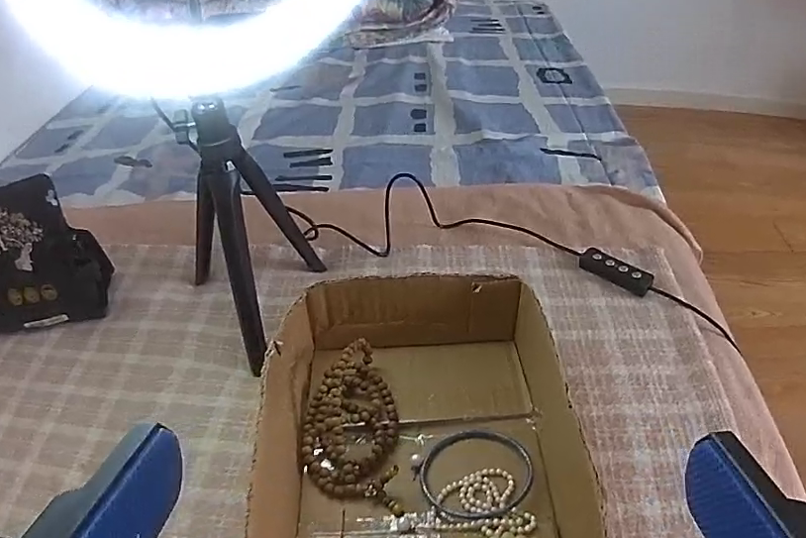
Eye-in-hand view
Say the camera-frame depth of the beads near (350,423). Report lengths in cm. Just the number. 39.7
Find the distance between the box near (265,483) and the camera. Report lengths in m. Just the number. 0.313
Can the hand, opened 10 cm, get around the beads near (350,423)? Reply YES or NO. YES.
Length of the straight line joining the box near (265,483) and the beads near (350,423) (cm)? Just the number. 9.3
